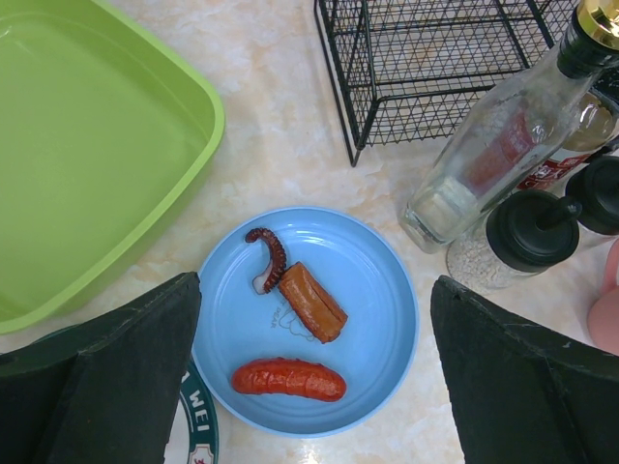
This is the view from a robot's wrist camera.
Q: Which side of the black-lidded jar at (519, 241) needs a block so the sausage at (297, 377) can't slide sideways into it, right or left, from the camera's view?
A: left
Q: If a caption for this image read 'the black-lidded jar is on the left, the sausage is on the right', would the caption contain an error?
A: yes
